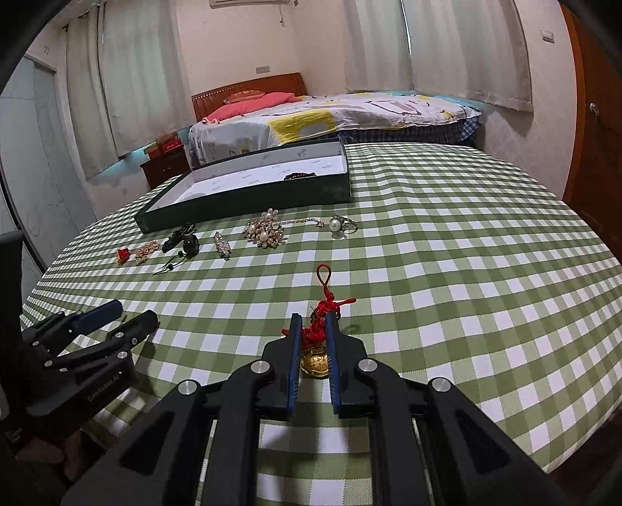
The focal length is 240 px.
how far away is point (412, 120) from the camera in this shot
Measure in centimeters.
about 83.7 centimeters

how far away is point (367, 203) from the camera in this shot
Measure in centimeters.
about 26.4 centimeters

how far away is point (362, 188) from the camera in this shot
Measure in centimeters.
about 29.8 centimeters

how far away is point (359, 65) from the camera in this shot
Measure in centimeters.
about 157.0 centimeters

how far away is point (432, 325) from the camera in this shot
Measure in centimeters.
about 13.2 centimeters

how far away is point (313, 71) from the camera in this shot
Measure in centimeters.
about 214.4 centimeters

